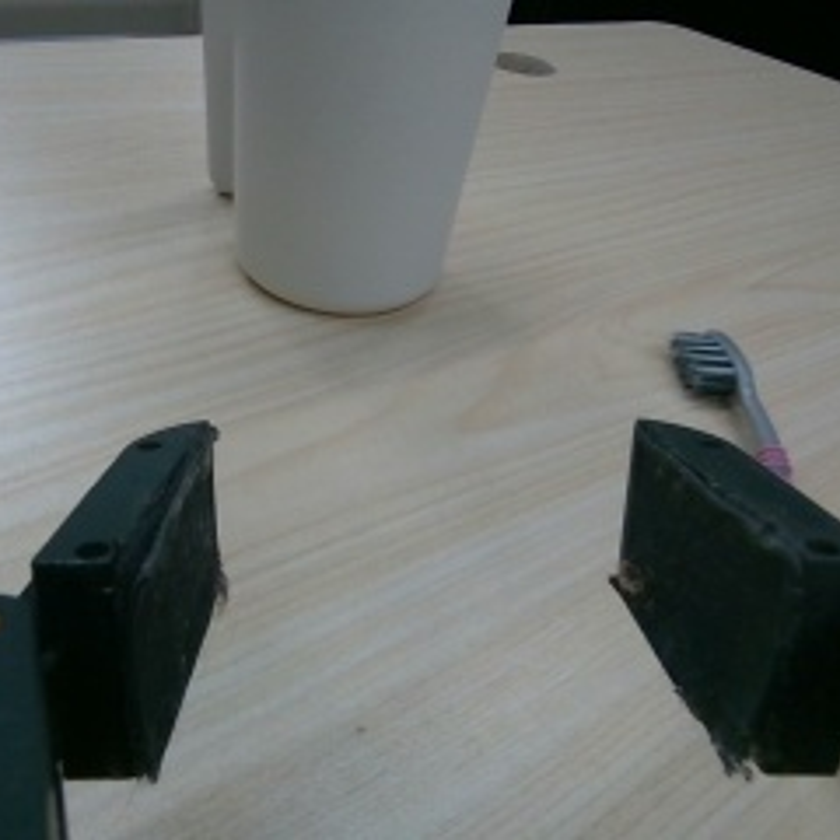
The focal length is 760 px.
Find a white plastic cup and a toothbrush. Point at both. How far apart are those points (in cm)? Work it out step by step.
White plastic cup: at (362, 71), depth: about 18.6 cm
Toothbrush: at (715, 376), depth: about 22.6 cm
Gap in the image plane: about 12.8 cm
Depth gap = 22.6 - 18.6 = 4.0 cm
Distance = sqrt(gap in the image plane^2 + depth gap^2) = sqrt(12.8^2 + 4.0^2) = 13.4 cm
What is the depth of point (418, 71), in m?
0.19
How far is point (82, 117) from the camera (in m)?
0.34
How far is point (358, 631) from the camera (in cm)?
15.2
